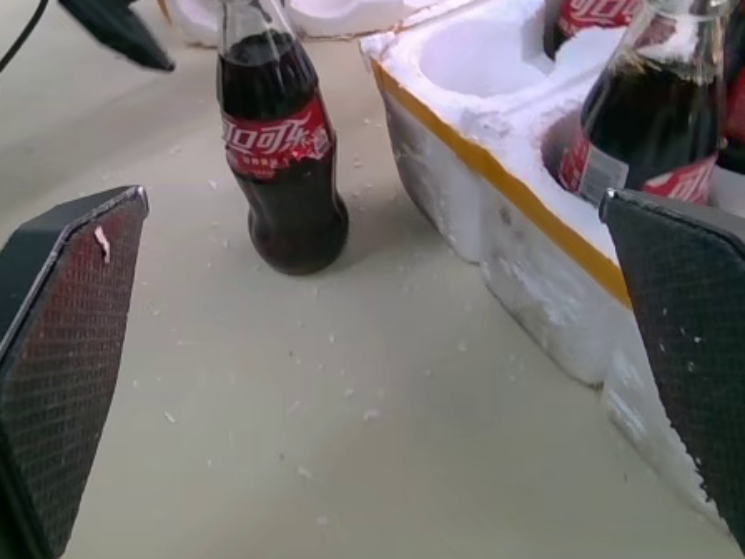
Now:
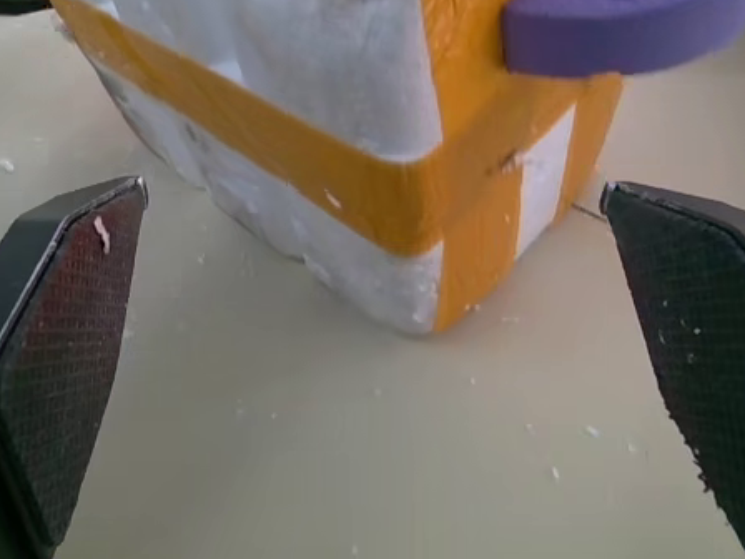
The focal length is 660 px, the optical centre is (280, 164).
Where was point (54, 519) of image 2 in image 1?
on the gripper
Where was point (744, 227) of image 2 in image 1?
on the gripper
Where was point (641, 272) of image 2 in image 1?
on the gripper
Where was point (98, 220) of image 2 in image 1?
on the gripper
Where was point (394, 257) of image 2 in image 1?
out of view
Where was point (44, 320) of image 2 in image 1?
on the gripper
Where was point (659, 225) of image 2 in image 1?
on the gripper
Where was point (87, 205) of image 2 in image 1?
on the gripper
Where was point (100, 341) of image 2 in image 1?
on the gripper
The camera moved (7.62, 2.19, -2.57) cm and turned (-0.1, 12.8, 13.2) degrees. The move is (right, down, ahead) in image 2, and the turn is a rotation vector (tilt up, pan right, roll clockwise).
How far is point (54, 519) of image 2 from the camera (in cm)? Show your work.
Match in image 1: it moves with the camera, so can't triangulate
Estimated depth ≈ 6.7 cm
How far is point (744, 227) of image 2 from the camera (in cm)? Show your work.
Match in image 1: it moves with the camera, so can't triangulate
Estimated depth ≈ 7.4 cm
